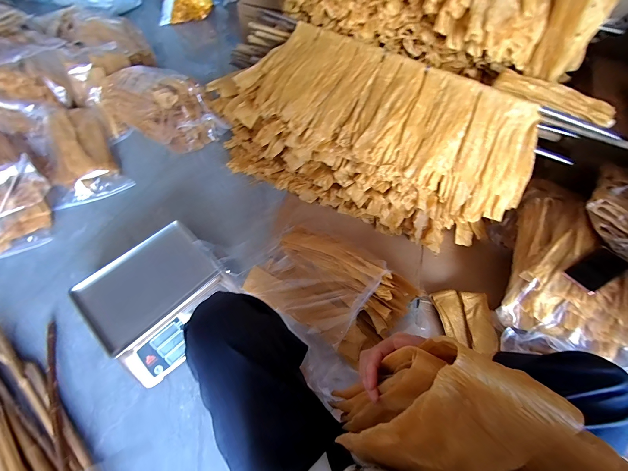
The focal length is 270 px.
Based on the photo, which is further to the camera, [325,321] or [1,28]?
[1,28]

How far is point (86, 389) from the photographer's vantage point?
26.92 inches

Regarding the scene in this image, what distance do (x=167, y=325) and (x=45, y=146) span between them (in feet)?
2.868

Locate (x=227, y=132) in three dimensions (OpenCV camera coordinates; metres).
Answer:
(-0.358, -0.428, 1.111)

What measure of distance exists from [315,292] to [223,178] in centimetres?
58.4

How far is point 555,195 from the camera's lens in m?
0.865

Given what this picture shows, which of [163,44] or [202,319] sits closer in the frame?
[202,319]

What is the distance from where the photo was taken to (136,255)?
753 millimetres

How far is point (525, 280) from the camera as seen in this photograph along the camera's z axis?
0.725 meters

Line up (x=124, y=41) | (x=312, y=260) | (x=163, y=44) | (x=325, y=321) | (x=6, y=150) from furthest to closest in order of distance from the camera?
(x=163, y=44) → (x=124, y=41) → (x=6, y=150) → (x=312, y=260) → (x=325, y=321)

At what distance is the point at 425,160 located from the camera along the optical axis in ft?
2.472

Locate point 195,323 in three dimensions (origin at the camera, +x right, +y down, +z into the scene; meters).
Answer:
(-0.166, 0.123, 0.375)

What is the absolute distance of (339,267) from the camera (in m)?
0.721

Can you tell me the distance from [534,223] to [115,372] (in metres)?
1.275

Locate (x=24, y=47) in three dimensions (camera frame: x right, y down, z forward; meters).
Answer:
(-1.019, -0.662, 0.946)

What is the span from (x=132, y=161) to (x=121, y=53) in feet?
1.663

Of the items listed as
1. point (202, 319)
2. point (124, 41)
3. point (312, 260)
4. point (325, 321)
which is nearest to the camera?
point (202, 319)

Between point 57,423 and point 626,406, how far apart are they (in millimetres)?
1100

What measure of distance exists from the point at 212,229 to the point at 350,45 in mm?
754

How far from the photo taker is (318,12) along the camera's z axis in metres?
0.924

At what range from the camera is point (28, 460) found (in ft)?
1.933

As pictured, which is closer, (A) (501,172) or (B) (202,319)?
(B) (202,319)

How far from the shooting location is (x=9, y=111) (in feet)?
3.012
